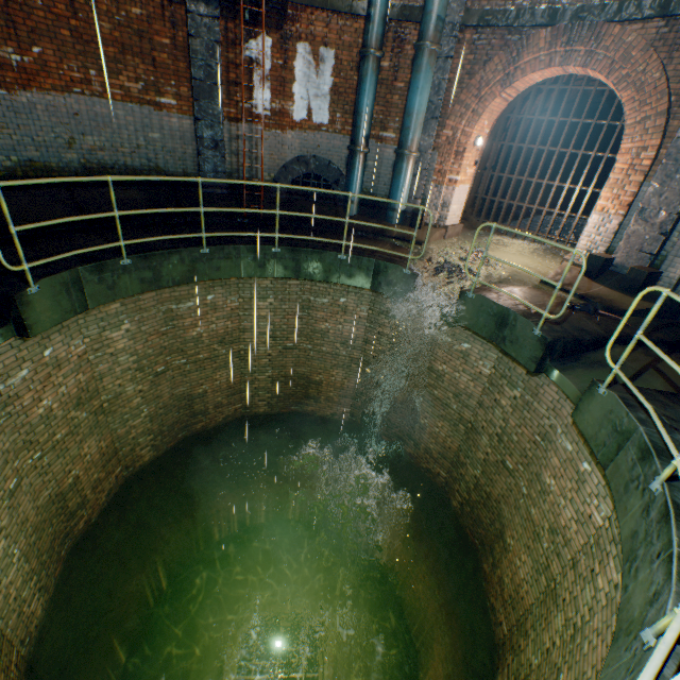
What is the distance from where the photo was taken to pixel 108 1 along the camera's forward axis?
6.69m

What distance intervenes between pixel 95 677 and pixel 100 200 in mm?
10308

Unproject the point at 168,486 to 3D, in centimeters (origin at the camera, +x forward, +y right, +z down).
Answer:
(898, -453, 386)

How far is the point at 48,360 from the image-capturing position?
5.20 m

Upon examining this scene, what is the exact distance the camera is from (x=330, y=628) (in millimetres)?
10836

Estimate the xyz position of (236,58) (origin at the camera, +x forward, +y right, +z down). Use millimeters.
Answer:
(8125, -2476, -6716)

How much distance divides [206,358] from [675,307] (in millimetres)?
9598

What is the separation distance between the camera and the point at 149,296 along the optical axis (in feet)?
21.6

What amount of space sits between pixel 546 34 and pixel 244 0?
6.53 metres

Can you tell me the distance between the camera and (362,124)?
28.5 ft

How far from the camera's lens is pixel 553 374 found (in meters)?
5.28

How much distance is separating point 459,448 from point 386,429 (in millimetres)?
2268

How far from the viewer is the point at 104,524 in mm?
7207

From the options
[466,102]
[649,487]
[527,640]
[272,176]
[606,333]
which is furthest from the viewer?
[272,176]

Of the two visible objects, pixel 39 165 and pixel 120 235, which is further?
pixel 39 165

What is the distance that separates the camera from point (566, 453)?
4957mm

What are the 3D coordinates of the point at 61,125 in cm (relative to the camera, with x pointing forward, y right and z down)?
(696, -571, -439)

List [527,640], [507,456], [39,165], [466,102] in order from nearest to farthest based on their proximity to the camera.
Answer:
[527,640] → [507,456] → [39,165] → [466,102]

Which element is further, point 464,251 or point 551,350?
point 464,251

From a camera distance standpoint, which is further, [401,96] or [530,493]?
[401,96]

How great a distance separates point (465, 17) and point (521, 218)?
554 cm

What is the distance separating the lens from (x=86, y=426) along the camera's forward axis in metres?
6.21

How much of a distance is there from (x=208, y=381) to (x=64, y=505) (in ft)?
11.5
